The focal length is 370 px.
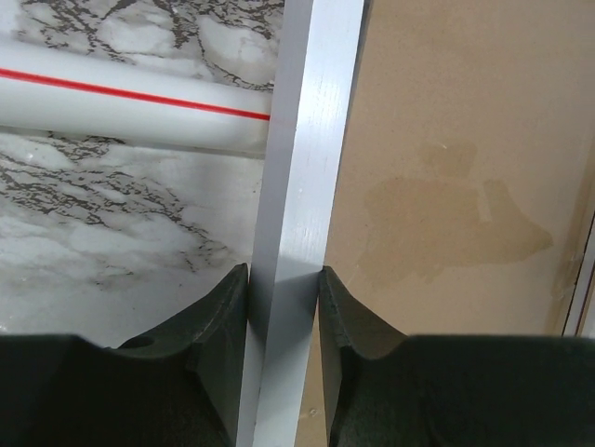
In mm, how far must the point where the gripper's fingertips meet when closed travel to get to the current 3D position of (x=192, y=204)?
50

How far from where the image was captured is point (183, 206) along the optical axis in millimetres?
156

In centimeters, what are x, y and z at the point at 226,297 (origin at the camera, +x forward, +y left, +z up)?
(10.7, 2.2, -2.0)

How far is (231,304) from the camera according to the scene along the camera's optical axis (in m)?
0.101

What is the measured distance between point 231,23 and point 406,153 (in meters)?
0.100

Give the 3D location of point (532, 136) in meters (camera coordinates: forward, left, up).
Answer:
(0.224, -0.144, 0.057)

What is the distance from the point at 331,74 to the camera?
0.121 m

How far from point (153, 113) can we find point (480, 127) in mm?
168

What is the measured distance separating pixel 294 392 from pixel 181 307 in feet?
0.200

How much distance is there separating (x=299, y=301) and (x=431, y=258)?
4.05 inches

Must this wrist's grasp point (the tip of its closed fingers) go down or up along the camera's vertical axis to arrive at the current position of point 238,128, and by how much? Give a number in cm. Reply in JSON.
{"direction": "up", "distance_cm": 5.7}

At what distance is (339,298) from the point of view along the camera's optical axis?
0.347ft

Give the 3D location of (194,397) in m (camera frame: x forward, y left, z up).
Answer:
(0.062, 0.018, -0.029)

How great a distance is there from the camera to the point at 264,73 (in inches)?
6.66

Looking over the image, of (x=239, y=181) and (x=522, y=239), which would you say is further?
(x=522, y=239)

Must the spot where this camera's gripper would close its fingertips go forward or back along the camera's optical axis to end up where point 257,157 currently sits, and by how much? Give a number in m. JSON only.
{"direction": "forward", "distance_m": 0.022}

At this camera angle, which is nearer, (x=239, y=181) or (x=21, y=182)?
(x=21, y=182)

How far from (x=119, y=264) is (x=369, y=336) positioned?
11.1 cm

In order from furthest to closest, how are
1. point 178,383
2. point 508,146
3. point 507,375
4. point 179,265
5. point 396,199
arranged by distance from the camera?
point 508,146, point 396,199, point 179,265, point 178,383, point 507,375

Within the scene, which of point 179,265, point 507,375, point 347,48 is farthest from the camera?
point 179,265

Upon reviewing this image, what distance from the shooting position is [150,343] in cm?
7.2

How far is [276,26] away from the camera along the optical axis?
0.557ft

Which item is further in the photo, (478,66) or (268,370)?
(478,66)

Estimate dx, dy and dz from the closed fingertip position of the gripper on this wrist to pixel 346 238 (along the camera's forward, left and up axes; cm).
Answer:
(2.6, -2.9, 1.4)

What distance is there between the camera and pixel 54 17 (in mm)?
126

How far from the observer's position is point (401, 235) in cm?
18.8

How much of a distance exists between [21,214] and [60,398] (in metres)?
0.122
